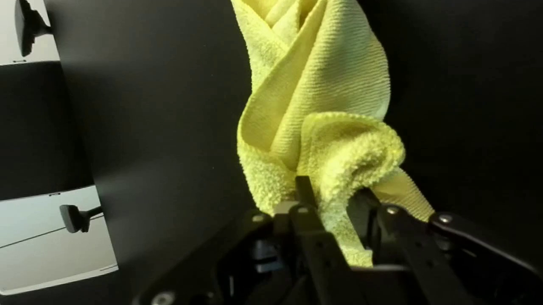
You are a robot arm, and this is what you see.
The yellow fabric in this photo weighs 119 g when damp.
Which has the larger depth value, pixel 329,286 or pixel 364,65?
pixel 364,65
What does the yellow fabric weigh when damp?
It weighs 119 g when damp.
Compare the depth of the yellow-green cloth seen at 339,76 and pixel 31,206. Which is farther?
pixel 31,206
Pixel 507,79 — depth in m?
0.152 meters
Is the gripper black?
Yes, it's black.
i need the depth for pixel 245,47
I need it in m.
0.292 meters
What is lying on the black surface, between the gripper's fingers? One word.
Cloth
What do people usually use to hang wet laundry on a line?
Clothespins
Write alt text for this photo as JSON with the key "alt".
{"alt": "A black robot gripper at a crumpled yellow cloth on a dark surface"}
